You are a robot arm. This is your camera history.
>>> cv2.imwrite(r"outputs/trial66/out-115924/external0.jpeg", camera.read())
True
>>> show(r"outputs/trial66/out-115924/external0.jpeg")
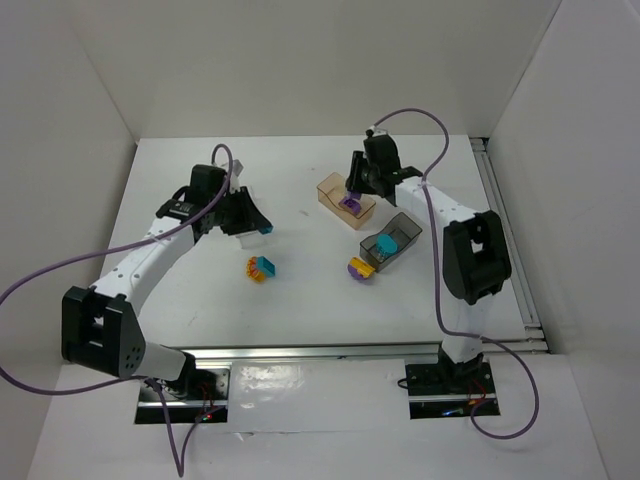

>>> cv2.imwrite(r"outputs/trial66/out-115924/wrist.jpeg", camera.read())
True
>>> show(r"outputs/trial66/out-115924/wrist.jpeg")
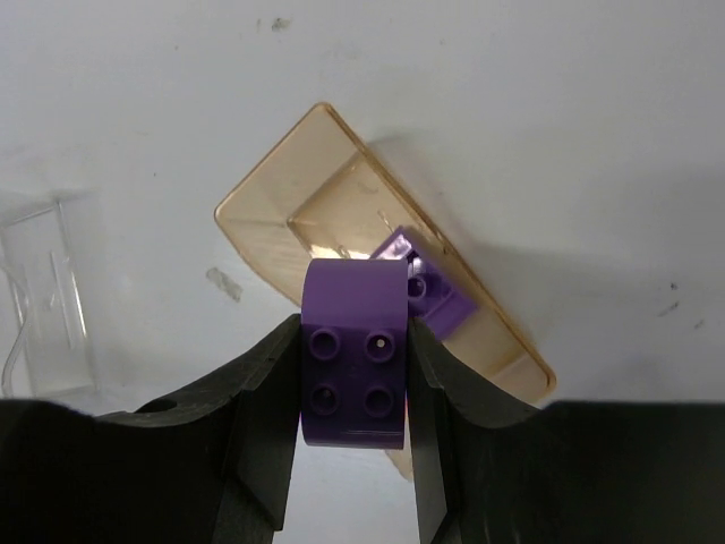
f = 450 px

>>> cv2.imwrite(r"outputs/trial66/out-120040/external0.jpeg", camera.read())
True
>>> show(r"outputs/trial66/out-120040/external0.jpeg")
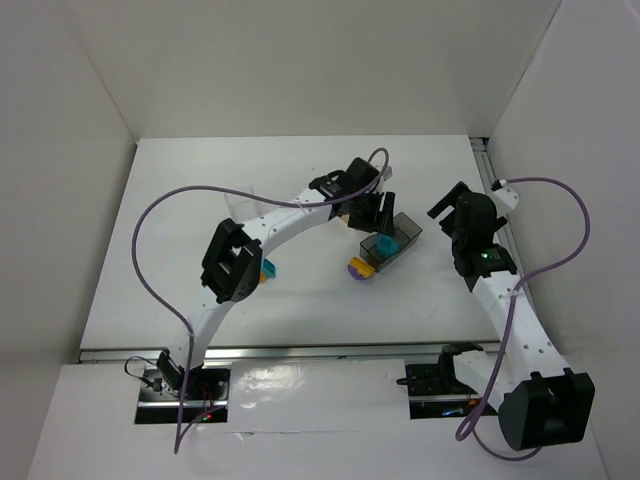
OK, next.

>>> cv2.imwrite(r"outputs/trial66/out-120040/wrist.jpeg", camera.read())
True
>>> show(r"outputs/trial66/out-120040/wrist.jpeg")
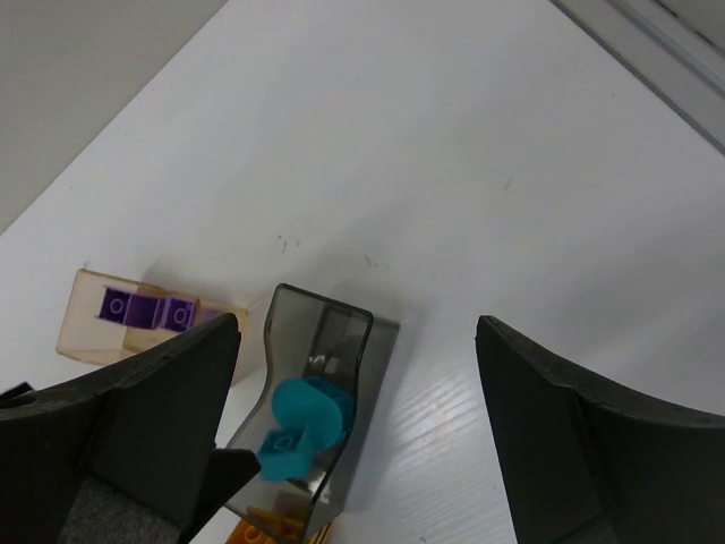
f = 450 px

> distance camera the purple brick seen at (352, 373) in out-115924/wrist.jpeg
About 12.8 centimeters.
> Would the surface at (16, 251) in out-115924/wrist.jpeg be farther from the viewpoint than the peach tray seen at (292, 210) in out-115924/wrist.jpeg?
Yes.
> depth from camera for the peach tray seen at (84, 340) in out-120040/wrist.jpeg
About 42.1 centimeters.
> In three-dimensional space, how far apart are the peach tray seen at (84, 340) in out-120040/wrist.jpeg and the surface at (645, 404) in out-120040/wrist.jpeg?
About 47.4 centimeters.
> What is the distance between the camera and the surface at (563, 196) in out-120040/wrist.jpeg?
About 31.3 centimeters.
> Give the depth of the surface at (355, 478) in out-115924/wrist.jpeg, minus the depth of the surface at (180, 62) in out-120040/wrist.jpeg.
-23.4 centimeters.
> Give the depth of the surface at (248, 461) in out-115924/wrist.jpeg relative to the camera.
About 7.9 centimeters.
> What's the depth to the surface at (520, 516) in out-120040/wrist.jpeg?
About 10.5 centimeters.
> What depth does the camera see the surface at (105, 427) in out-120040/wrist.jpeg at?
About 7.7 centimeters.
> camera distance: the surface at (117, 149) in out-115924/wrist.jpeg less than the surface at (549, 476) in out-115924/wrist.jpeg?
No.
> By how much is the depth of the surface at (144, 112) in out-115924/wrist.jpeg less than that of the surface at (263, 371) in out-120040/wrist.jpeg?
7.8 centimeters.
